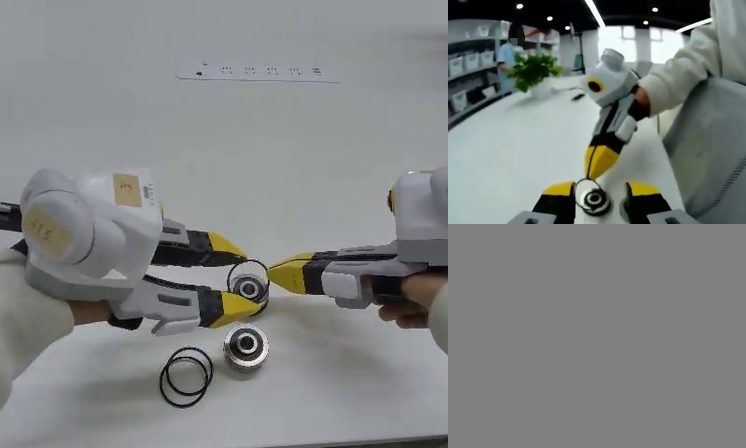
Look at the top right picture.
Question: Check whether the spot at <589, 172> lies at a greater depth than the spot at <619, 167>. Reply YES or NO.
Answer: NO

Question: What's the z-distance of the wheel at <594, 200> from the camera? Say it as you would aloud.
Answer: fifteen centimetres

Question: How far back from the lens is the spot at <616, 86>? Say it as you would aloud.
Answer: nineteen centimetres

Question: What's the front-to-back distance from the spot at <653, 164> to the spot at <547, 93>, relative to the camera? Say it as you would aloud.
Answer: fifty-seven centimetres

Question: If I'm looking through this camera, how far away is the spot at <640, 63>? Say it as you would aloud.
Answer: one hundred six centimetres

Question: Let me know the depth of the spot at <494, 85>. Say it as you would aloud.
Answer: two hundred seven centimetres

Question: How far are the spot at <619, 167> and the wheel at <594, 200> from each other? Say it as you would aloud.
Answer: nine centimetres

